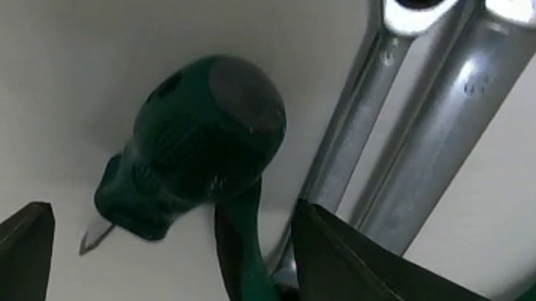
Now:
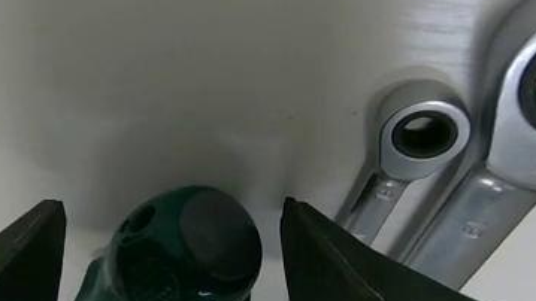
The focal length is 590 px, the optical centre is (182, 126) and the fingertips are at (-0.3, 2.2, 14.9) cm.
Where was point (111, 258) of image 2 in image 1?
[139, 129]
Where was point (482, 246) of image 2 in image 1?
[487, 104]
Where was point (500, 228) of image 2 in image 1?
[503, 82]
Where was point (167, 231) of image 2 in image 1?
[196, 93]
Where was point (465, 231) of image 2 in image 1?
[467, 90]
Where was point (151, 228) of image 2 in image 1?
[179, 92]
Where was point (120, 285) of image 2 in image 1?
[149, 153]
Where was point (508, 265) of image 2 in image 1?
[513, 124]
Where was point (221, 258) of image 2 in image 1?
[247, 117]
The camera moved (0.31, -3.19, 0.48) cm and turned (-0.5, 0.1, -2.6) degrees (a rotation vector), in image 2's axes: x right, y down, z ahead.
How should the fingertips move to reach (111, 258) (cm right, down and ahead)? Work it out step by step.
In image 1: (139, 129)
Lens distortion: small
With the camera's turn undone = (139, 129) rotated by (0.5, -0.1, 2.6) degrees = (138, 122)
Shift in y = 122 - 258 = -136 px
Pixels from centre = 122 - 126 = -4 px
Depth = (focal length · move down - pixels from centre · move ahead) / shift = (590 · (-3.19) - (-4) · 0.48) / (-136) = (-1882.1 - (-1.92)) / (-136) = -1880.18 / (-136) = 13.8 cm
Right of the camera = (x - centre x) · depth / focal length = (111 - 182) · 13.8 / 590 = -1.7 cm
Down from the camera = (y - centre y) · depth / focal length = (258 - 126) · 13.8 / 590 = 3.1 cm
From the fingertips = (right, down, depth) - fingertips = (-1.7, 3.1, 13.8) - (-0.3, 2.2, 14.9) = (-1.4, 0.9, -1.1) cm
If I closed now, would that point be between the fingertips? yes
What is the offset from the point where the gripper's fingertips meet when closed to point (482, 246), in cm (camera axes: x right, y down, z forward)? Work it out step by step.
In image 1: (487, 104)
Lens distortion: small
With the camera's turn undone = (487, 104) rotated by (0.5, -0.1, 2.6) degrees = (487, 113)
Shift in y = 113 - 246 = -133 px
Pixels from centre = 113 - 126 = -13 px
Depth = (focal length · move down - pixels from centre · move ahead) / shift = (590 · (-3.19) - (-13) · 0.48) / (-133) = (-1882.1 - (-6.24)) / (-133) = -1875.86 / (-133) = 14.1 cm
Right of the camera = (x - centre x) · depth / focal length = (482 - 182) · 14.1 / 590 = 7.2 cm
Down from the camera = (y - centre y) · depth / focal length = (246 - 126) · 14.1 / 590 = 2.9 cm
From the fingertips = (right, down, depth) - fingertips = (7.2, 2.9, 14.1) - (-0.3, 2.2, 14.9) = (7.5, 0.7, -0.8) cm
If I closed now, would that point be between the fingertips? no
